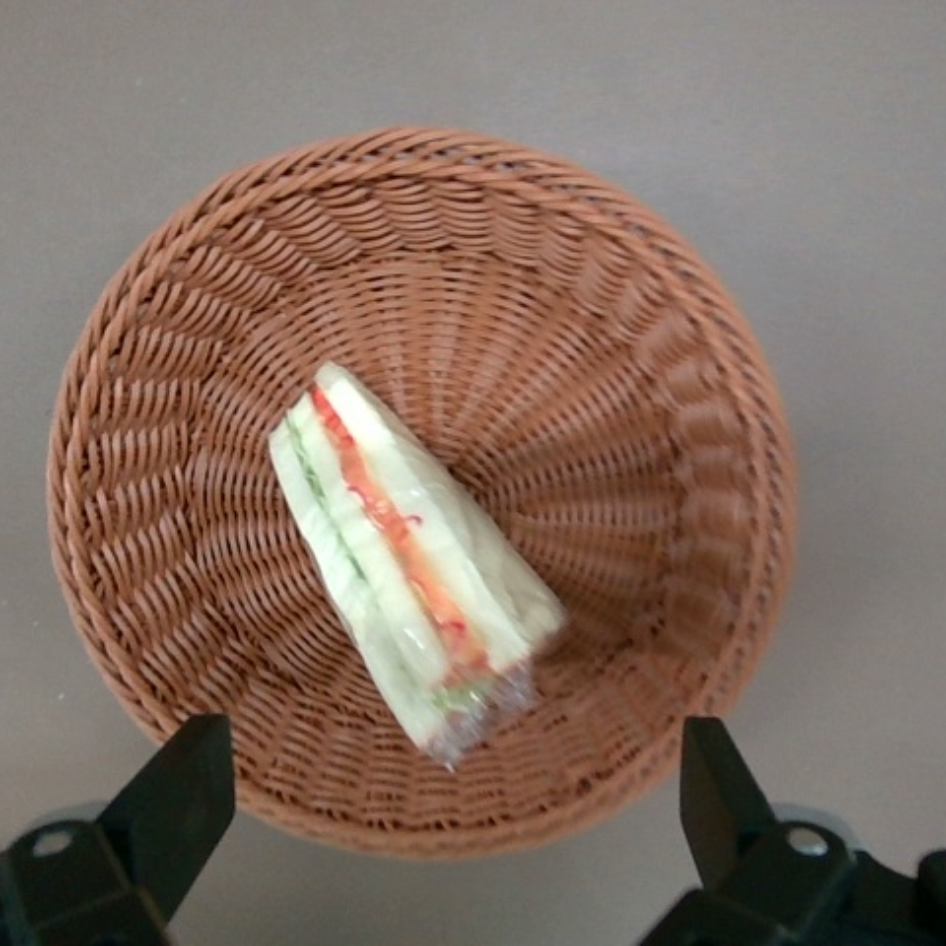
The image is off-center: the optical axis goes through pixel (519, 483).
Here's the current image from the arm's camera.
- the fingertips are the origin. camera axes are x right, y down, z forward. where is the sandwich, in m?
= (-0.025, -0.026, 0.092)
